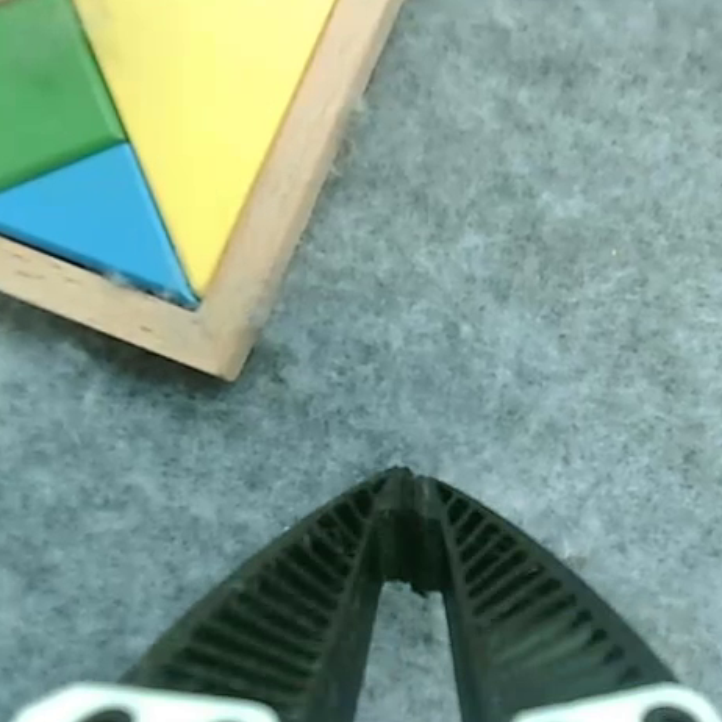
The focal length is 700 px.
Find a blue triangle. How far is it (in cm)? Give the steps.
Location: (91, 214)
Opposite edges: (77, 263), (123, 144)
Size in the image = sqrt((123 - 77)^2 + (263 - 144)^2) = 128 px
Actual size: about 2.4 cm
Distance = focal length * actual size / size in the image = 700 * 2.4 / 128 = 13.1 cm
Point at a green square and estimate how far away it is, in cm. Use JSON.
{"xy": [25, 102], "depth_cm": 13.2}
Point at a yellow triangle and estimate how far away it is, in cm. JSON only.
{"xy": [202, 60], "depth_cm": 13.6}
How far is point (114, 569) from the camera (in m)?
0.130
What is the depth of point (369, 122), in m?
0.145
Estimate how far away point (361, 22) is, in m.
0.140
